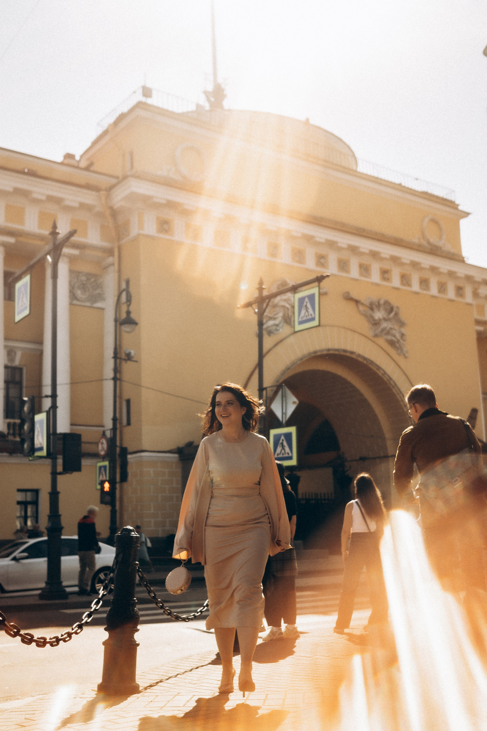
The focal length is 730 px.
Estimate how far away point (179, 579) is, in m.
4.07
